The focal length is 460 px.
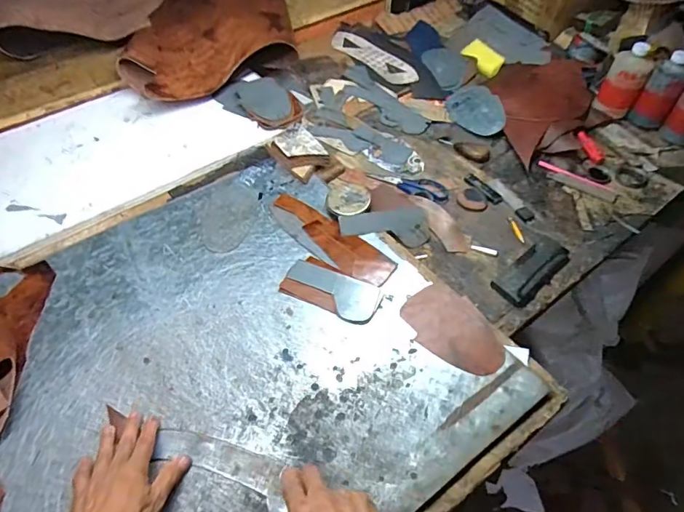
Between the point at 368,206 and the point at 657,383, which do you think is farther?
the point at 657,383

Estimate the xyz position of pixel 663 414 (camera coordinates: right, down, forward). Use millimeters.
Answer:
(1044, 517, 1489)

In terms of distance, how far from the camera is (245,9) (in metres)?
1.003

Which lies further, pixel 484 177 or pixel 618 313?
pixel 618 313

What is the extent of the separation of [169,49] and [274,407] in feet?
2.534

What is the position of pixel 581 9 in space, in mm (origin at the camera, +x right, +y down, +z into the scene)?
(589, -607, 1126)

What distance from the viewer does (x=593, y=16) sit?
44.36 inches

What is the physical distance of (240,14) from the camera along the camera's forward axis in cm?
99.0

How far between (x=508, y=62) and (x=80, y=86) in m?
0.974

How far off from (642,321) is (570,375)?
411mm

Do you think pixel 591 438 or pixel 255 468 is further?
pixel 591 438

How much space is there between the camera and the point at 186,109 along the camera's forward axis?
951 mm

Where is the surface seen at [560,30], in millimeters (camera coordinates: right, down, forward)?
(555, -573, 1162)

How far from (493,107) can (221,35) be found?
60.6 cm

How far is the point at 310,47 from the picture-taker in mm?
1173

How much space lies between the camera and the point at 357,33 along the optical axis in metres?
1.196

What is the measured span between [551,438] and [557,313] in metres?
0.390

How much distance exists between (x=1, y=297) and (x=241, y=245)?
1.170 ft

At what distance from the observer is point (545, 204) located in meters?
0.862

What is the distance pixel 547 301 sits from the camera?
27.67 inches

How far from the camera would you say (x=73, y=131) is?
90.3 centimetres

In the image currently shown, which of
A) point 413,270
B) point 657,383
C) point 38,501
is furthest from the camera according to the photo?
point 657,383

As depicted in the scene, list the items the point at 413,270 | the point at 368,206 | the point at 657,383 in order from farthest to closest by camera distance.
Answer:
the point at 657,383 > the point at 368,206 > the point at 413,270
